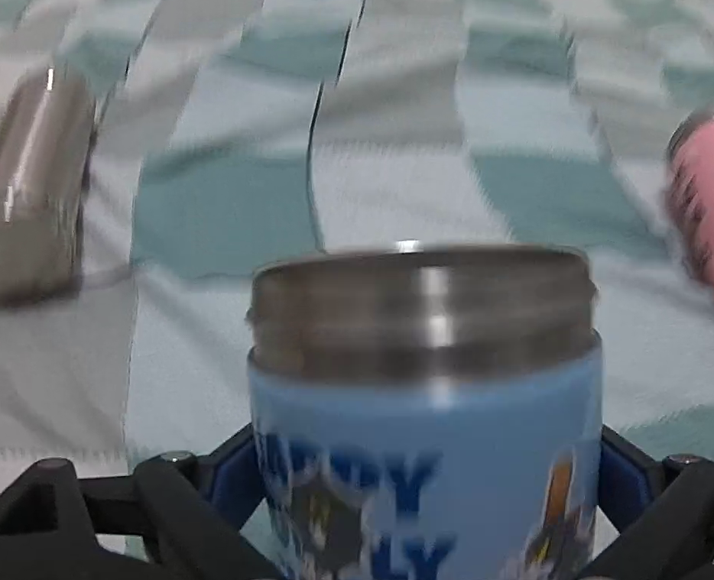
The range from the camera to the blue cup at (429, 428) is 8.7 cm.
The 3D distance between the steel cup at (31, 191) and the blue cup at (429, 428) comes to 23.7 cm.
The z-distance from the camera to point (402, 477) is 8.9 cm.
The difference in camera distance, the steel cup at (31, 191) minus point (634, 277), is -4.0 cm.
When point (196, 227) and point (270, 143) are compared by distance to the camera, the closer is point (196, 227).
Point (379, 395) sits 8.8 cm from the camera.
